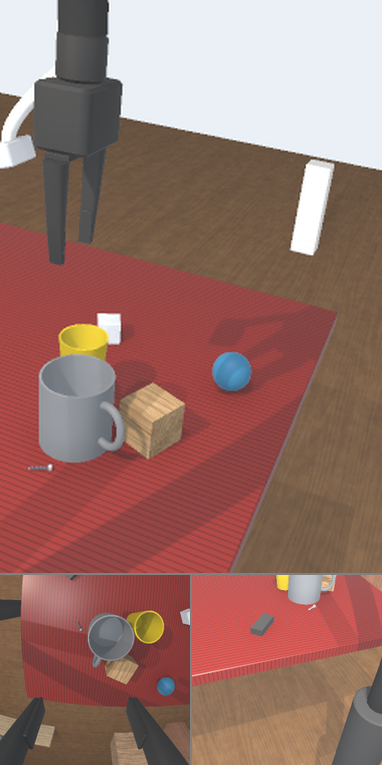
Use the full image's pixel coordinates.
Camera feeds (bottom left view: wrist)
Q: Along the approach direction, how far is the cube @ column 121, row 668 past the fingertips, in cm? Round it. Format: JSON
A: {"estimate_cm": 22}
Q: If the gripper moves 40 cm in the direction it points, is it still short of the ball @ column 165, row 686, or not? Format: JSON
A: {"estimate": false}
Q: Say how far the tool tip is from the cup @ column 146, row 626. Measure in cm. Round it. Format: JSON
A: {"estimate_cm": 28}
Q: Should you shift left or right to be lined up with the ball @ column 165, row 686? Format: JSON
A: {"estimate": "right"}
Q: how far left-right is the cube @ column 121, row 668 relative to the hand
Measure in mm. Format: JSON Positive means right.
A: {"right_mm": 86}
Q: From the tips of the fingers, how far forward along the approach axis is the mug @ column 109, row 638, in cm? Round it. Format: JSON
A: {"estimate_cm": 27}
